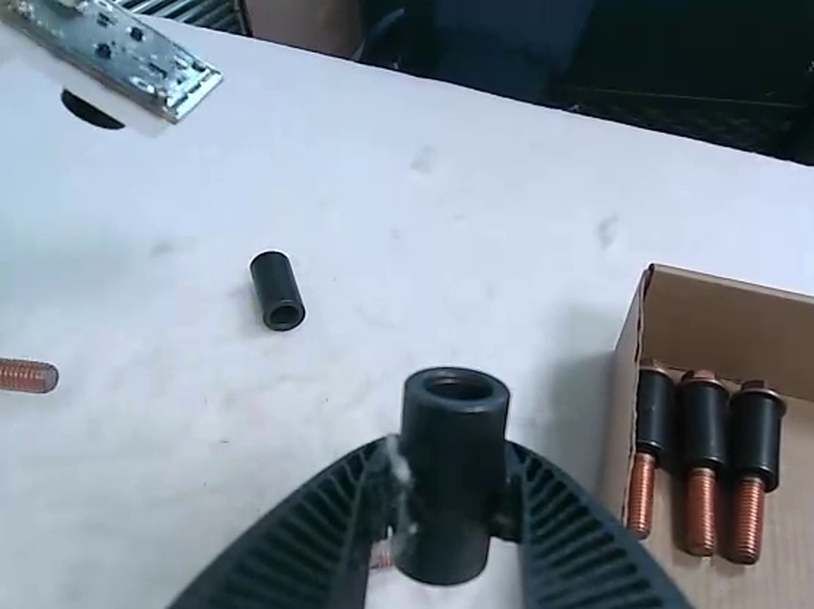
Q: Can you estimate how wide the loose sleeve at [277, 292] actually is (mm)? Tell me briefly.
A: The physical width of the loose sleeve at [277, 292] comes out to 17 millimetres.
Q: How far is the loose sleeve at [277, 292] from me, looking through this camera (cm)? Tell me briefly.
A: The depth of the loose sleeve at [277, 292] is 27.2 centimetres.
